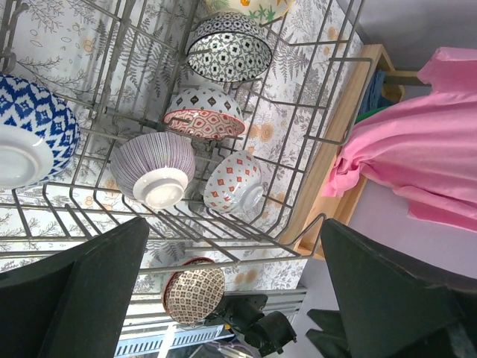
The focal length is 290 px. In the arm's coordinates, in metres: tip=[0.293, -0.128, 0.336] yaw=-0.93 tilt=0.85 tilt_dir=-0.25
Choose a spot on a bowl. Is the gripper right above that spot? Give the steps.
Bowl: pixel (39, 126)
Going straight down, the gripper lands at: (81, 132)
Gap right in the picture ~ -0.048 m
Gap up in the picture ~ 0.024 m
Picture right, in the arm's axes = (cos(yaw), sin(yaw)) = (cos(-0.93), sin(-0.93)) = (0.598, -0.802)
Picture up, in the arm's axes = (-sin(yaw), cos(yaw)) = (0.802, 0.598)
Move = gap right * picture right + gap up * picture up = -0.048 * (0.598, -0.802) + 0.024 * (0.802, 0.598) = (-0.009, 0.053) m
Goal = tip + move = (0.293, -0.128) + (-0.009, 0.053) = (0.284, -0.075) m
Distance to move = sqrt((-0.009)**2 + 0.053**2) = 0.054 m
Lined up (within 0.02 m)? 0.054 >= 0.02, so no
